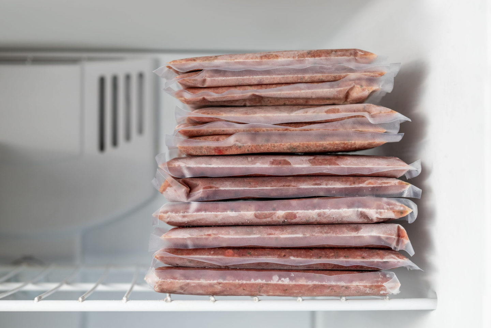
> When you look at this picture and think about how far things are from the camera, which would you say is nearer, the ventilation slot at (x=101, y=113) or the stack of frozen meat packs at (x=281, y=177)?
The stack of frozen meat packs
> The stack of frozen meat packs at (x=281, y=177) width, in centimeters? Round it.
21 centimeters
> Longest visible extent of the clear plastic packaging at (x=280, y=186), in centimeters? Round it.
17 centimeters
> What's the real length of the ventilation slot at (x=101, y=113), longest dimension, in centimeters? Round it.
8 centimeters
